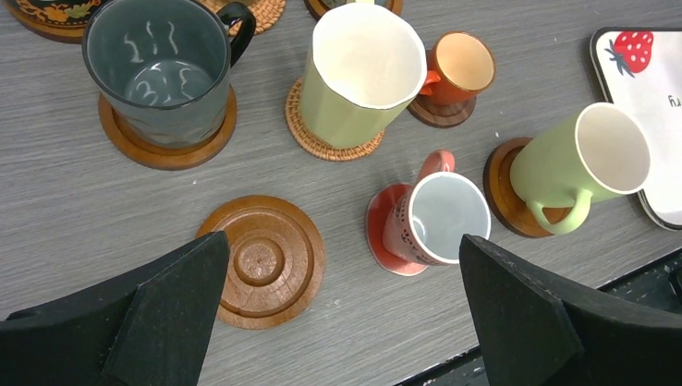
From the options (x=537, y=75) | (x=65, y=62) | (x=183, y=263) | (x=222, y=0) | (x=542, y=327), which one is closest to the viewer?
(x=542, y=327)

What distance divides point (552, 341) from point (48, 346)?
9.0 centimetres

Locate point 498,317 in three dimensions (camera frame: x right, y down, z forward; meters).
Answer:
(0.044, 0.035, 0.110)

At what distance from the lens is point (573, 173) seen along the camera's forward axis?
1.059 ft

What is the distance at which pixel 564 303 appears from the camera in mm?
78

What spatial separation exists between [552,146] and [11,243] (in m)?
0.437

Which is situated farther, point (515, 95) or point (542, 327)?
point (515, 95)

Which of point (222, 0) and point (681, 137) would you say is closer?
point (222, 0)

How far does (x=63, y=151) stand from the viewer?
32.1 cm

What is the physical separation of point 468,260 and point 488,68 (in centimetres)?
29.1

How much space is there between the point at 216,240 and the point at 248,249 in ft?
0.648

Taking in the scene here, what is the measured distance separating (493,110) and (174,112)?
333 millimetres

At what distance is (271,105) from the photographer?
0.375 m

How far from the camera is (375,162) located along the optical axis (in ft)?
1.272

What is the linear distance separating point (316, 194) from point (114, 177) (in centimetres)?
16.7

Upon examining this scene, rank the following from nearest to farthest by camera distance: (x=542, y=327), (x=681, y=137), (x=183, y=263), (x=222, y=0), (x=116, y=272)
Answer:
(x=542, y=327) < (x=183, y=263) < (x=116, y=272) < (x=222, y=0) < (x=681, y=137)

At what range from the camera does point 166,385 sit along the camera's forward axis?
10.0cm

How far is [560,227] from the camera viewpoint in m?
0.327

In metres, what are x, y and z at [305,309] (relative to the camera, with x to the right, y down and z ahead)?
(-0.030, 0.099, 0.338)

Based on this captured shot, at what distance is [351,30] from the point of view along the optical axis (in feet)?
0.905

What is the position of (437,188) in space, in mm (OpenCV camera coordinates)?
(76, -3, 310)

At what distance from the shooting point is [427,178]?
0.968 ft

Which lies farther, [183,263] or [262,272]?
[262,272]
